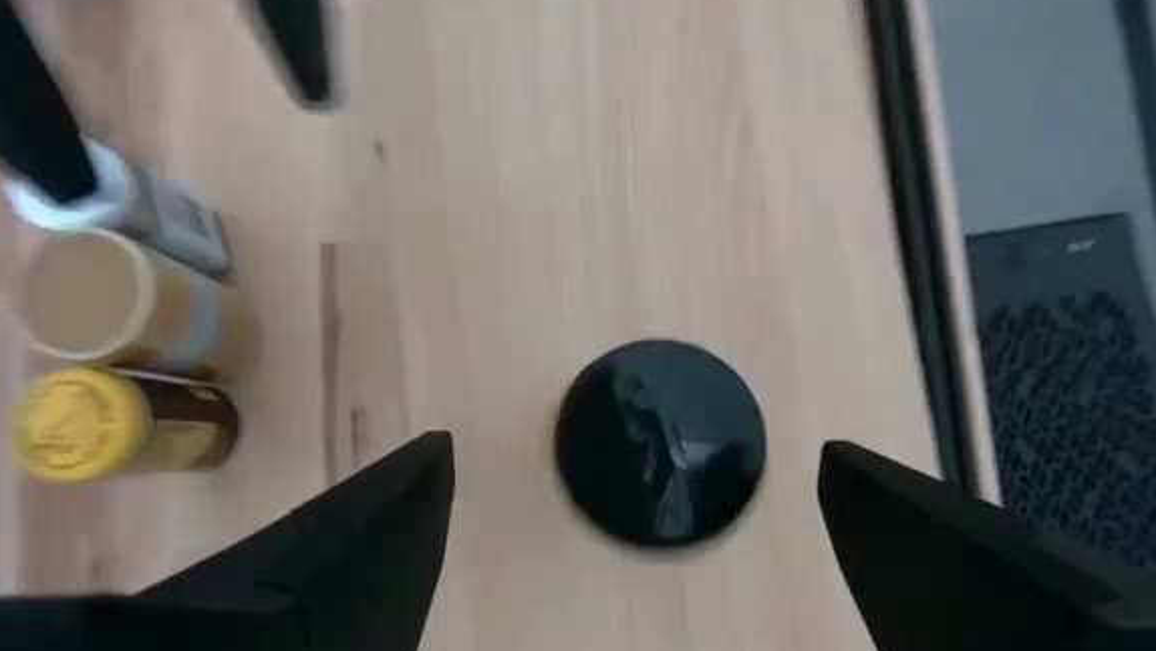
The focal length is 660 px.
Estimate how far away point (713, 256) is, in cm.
25.5
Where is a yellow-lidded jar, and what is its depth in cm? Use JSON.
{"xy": [103, 422], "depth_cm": 27.2}
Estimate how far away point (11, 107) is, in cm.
10.4
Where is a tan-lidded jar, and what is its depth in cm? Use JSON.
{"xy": [113, 307], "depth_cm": 27.9}
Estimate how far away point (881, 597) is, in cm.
8.8
